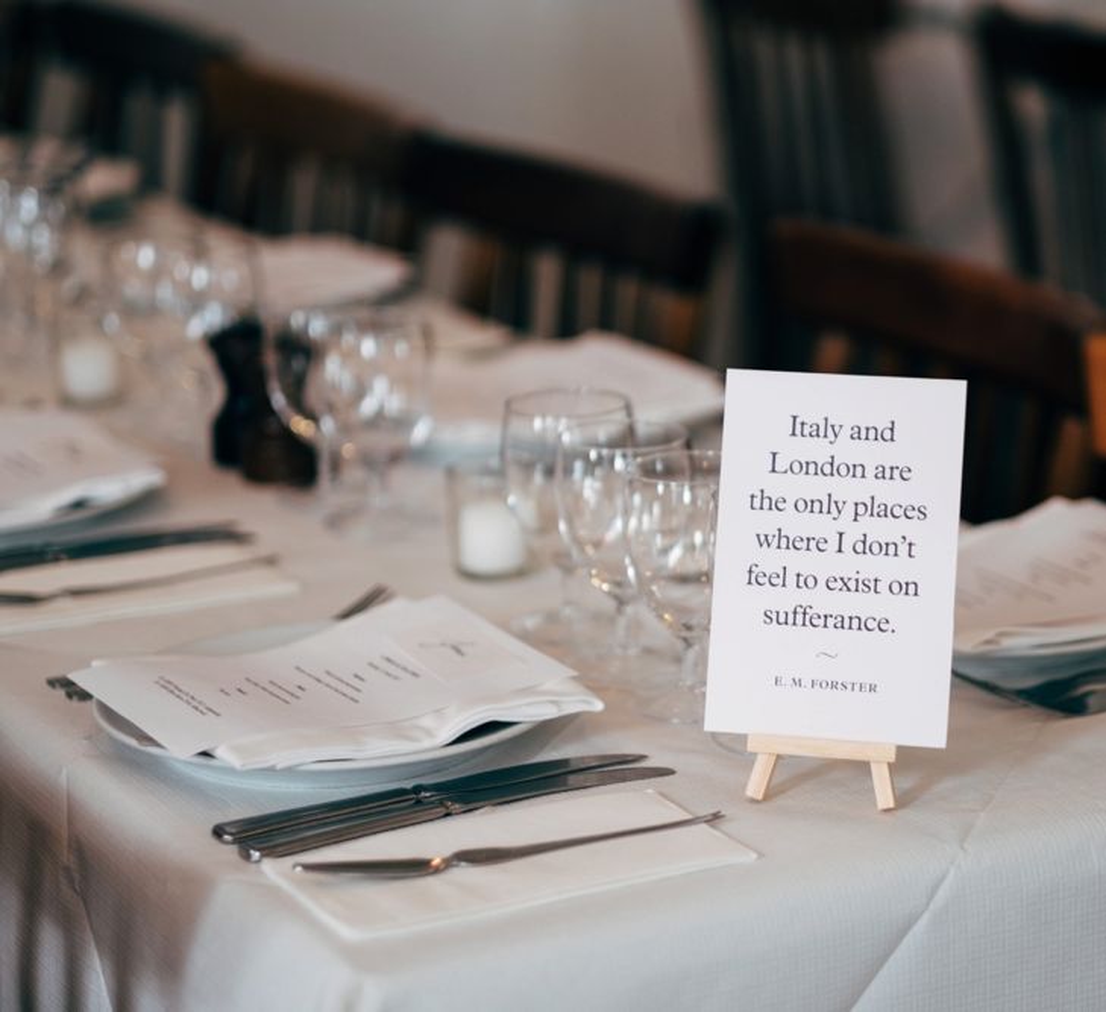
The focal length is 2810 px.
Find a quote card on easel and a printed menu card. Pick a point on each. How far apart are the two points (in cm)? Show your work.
Quote card on easel: pixel (836, 557), depth ≈ 146.7 cm
Printed menu card: pixel (342, 689), depth ≈ 157.4 cm
Offset across the image ≈ 27.7 cm
Depth offset = 157.4 − 146.7 = 10.7 cm
Straight-line distance = √(offset across the image² + depth offset²) = √(27.7² + 10.7²) = 29.7 cm
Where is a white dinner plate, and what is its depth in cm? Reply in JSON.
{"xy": [320, 768], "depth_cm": 146.9}
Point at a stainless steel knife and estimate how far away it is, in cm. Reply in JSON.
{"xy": [439, 809], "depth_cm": 145.3}
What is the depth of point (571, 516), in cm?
169.1
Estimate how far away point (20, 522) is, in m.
1.931
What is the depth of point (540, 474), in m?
1.788
